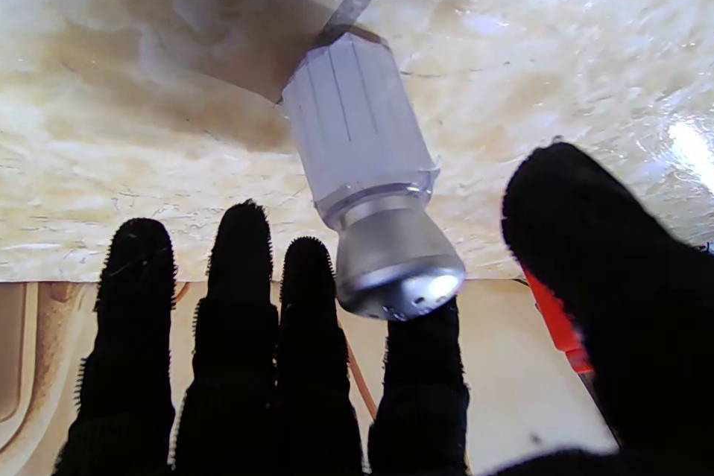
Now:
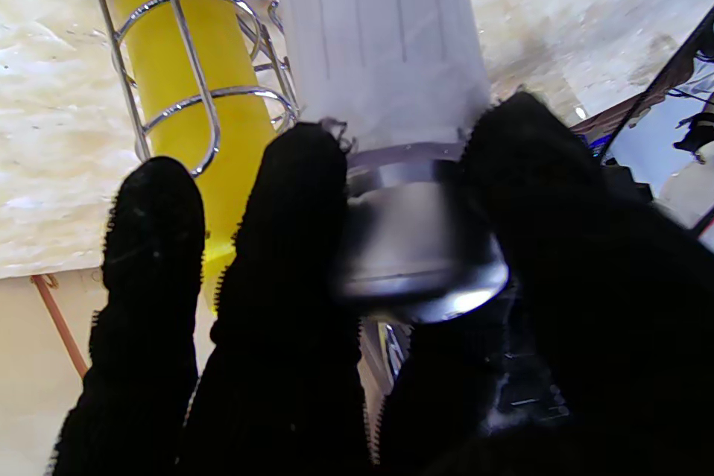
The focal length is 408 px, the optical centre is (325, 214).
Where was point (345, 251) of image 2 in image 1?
moved
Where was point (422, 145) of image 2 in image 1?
moved
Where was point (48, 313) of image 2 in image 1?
hidden
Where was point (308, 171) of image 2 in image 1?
moved
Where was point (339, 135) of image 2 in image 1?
moved
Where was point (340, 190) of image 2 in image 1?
moved
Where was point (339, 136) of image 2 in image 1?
moved
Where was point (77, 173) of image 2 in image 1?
[470, 148]
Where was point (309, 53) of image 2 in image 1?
moved
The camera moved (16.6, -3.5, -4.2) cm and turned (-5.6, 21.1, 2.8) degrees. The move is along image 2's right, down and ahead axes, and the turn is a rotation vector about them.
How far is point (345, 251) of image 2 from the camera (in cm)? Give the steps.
In image 1: it moved, so can't triangulate
Depth by eye ~ 8.8 cm
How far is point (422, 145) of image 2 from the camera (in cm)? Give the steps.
In image 1: it moved, so can't triangulate
Depth by eye ~ 9.1 cm
